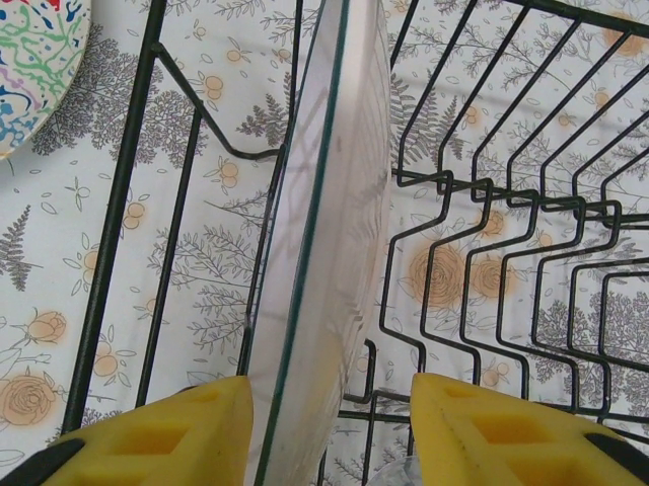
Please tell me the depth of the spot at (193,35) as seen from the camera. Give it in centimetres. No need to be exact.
26
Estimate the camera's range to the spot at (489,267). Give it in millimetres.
276
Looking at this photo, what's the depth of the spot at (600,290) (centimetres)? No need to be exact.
29
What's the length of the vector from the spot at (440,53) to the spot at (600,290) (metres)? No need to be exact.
0.21
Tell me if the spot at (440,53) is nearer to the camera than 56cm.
Yes
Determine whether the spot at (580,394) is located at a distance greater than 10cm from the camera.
Yes
